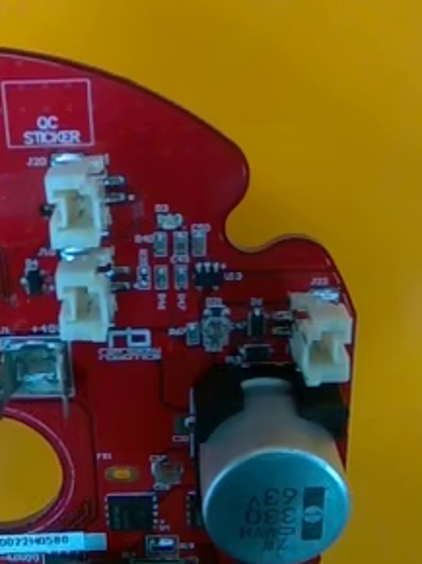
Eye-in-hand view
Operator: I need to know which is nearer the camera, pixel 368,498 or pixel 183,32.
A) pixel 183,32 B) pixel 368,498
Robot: A
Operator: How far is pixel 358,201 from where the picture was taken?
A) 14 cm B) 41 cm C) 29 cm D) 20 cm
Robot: A
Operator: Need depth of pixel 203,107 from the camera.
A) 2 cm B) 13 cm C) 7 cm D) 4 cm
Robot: B
